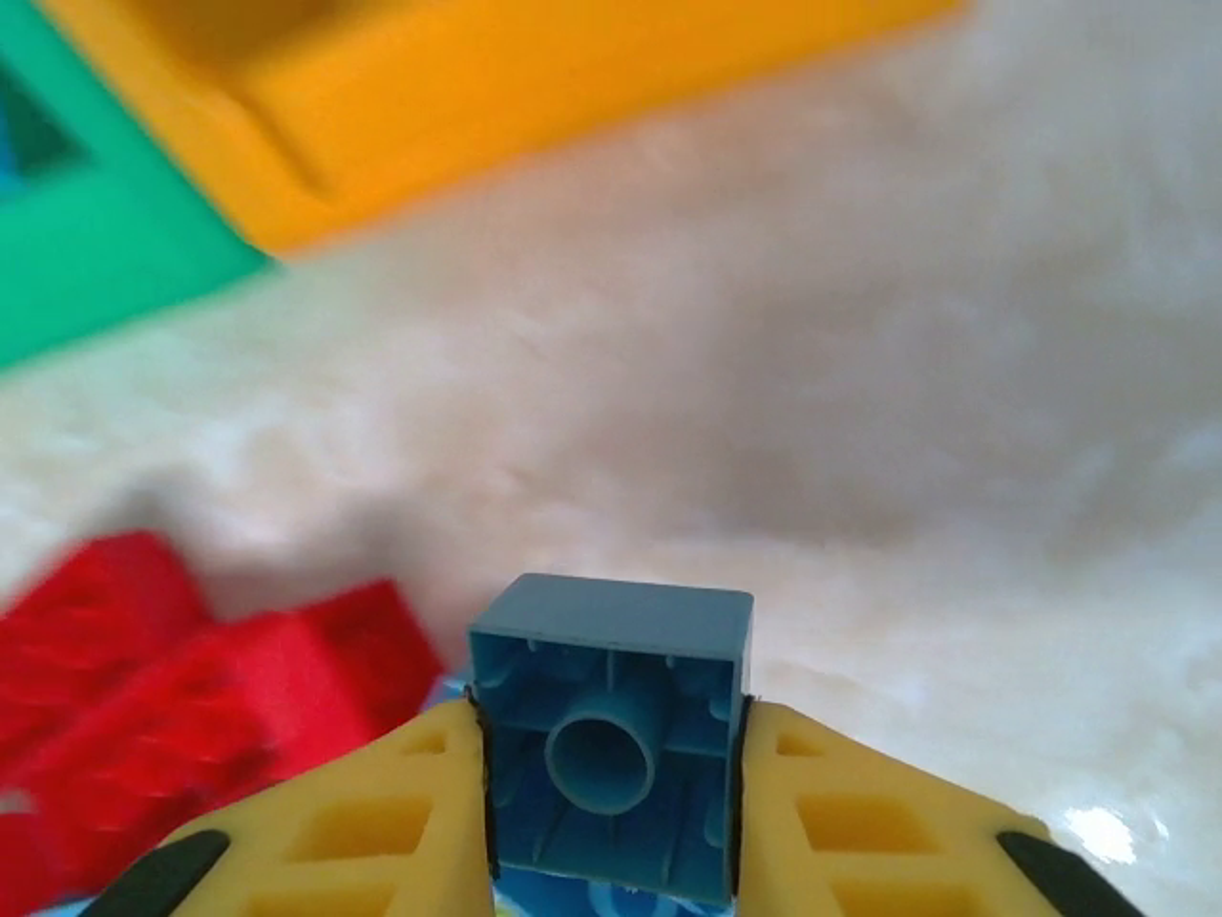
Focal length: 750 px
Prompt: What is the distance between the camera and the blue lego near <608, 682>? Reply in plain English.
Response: The blue lego near <608, 682> sits 8.5 cm from the camera.

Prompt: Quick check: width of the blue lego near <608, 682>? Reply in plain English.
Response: Side to side, the width of the blue lego near <608, 682> is about 2.8 cm.

